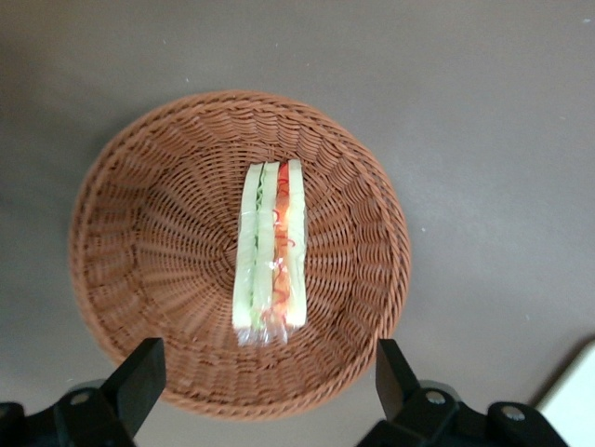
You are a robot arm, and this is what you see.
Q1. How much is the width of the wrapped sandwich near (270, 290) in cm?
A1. 4.9 cm.

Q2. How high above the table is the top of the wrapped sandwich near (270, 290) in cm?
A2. 13.2 cm.

